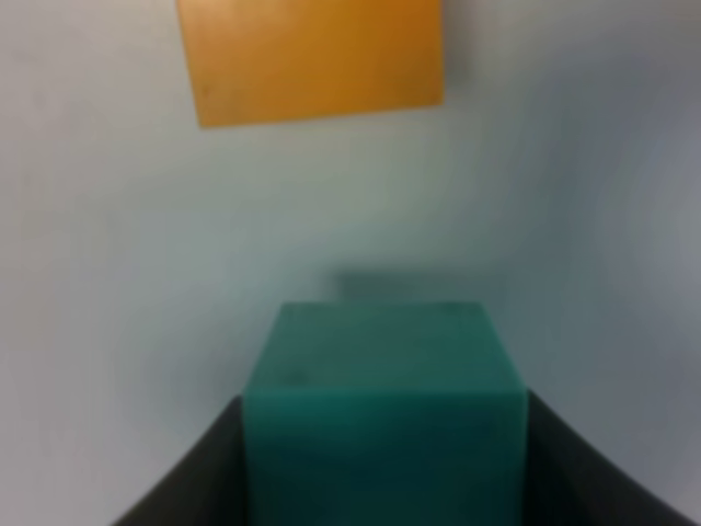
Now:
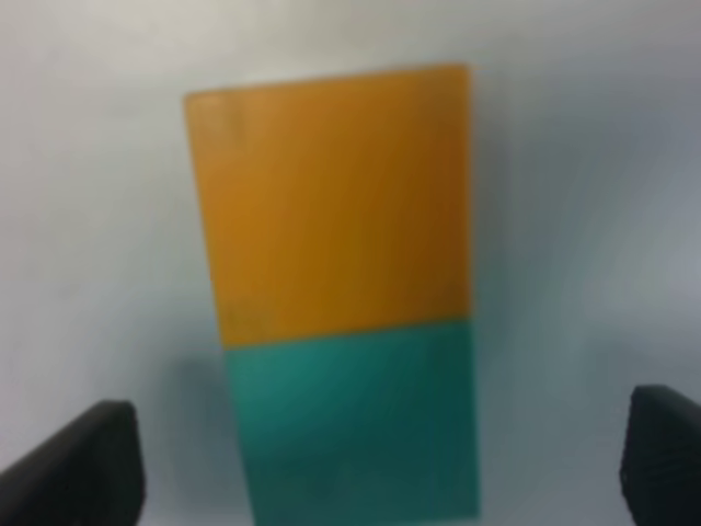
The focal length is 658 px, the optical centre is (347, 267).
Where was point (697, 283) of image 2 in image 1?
[692, 114]
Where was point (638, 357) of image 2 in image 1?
[629, 193]
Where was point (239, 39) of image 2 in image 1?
out of view
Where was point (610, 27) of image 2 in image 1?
out of view
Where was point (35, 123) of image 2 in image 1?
out of view
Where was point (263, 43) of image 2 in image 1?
out of view
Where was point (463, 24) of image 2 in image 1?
out of view
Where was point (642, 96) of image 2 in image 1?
out of view
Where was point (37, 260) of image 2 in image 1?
[33, 79]
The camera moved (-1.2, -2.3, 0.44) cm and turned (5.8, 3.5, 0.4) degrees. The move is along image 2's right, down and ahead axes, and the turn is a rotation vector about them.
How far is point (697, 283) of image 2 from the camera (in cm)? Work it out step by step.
Match in image 1: (692, 114)
Lens distortion: small
Without the rotation = (692, 114) rotated by (-5.8, -3.5, -0.4) degrees = (636, 184)
Disparity in y = 184 - 283 = -99 px
Pixels from centre = 184 - 267 = -83 px
Depth = (focal length · move down - pixels from centre · move ahead) / disparity = (658 · (-2.3) - (-83) · 0.44) / (-99) = (-1513.4 - (-36.52)) / (-99) = -1476.88 / (-99) = 14.9 cm
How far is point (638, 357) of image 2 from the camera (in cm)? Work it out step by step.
Match in image 1: (629, 193)
Lens distortion: small
Without the rotation = (629, 193) rotated by (-5.8, -3.5, -0.4) degrees = (581, 259)
Disparity in y = 259 - 357 = -98 px
Pixels from centre = 259 - 267 = -8 px
Depth = (focal length · move down - pixels from centre · move ahead) / disparity = (658 · (-2.3) - (-8) · 0.44) / (-98) = (-1513.4 - (-3.52)) / (-98) = -1509.88 / (-98) = 15.4 cm
